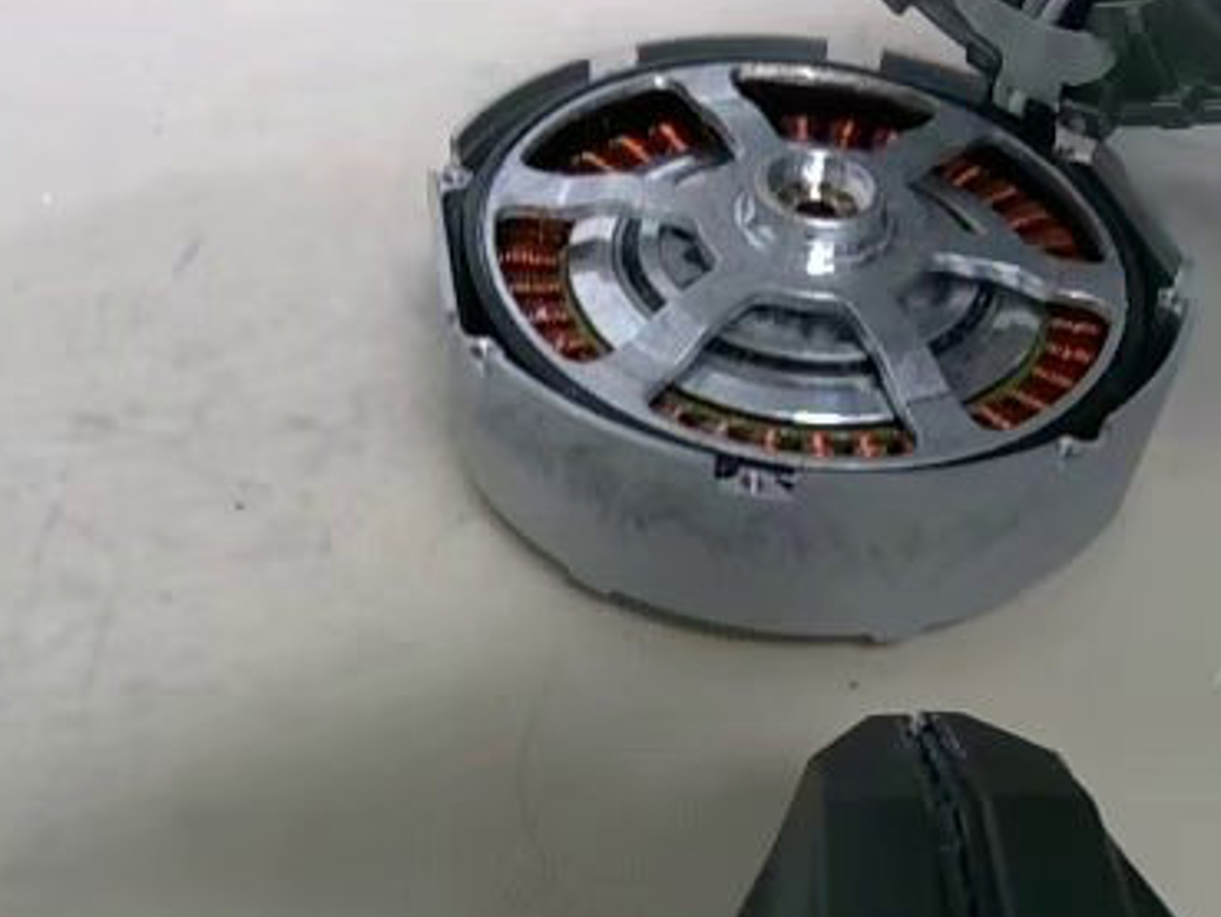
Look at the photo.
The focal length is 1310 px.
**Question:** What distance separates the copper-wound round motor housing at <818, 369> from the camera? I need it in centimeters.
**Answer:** Close to 15.5 centimeters.

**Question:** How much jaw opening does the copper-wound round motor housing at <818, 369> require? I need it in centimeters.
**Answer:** 9.0 centimeters or so.

